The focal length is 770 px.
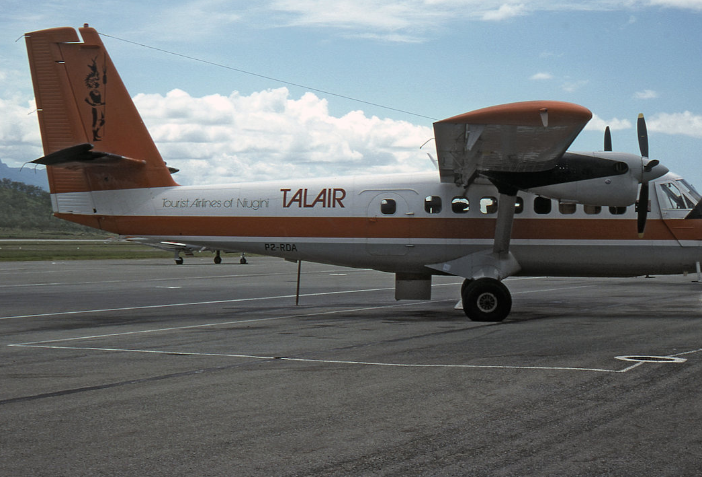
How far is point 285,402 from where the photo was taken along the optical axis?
8.06 meters

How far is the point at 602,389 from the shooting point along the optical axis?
8.51 m

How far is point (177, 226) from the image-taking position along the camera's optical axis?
18279 mm

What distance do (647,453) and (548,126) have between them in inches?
322

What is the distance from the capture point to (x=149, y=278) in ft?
113

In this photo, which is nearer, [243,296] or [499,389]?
[499,389]

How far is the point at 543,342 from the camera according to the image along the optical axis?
1270cm

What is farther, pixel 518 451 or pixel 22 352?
pixel 22 352

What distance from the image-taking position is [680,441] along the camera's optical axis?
6.27m

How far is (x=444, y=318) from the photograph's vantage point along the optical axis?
17.2 metres

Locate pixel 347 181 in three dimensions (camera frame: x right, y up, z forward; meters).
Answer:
(-0.08, 1.36, 18.34)

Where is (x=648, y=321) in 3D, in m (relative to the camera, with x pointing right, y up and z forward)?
(6.27, -1.74, 15.94)

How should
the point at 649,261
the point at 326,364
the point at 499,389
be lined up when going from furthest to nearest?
the point at 649,261, the point at 326,364, the point at 499,389

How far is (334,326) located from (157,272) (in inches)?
1013

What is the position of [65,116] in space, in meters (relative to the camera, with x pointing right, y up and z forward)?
(-6.64, 2.85, 18.16)

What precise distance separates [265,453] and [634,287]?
24.8m

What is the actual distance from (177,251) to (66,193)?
32.5 m

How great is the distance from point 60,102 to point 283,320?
7.36 m

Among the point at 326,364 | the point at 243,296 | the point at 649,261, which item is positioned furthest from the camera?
the point at 243,296

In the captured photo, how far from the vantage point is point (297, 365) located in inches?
414

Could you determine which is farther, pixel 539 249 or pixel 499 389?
pixel 539 249

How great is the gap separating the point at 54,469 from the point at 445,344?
778 cm

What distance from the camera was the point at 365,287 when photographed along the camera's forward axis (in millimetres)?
28167
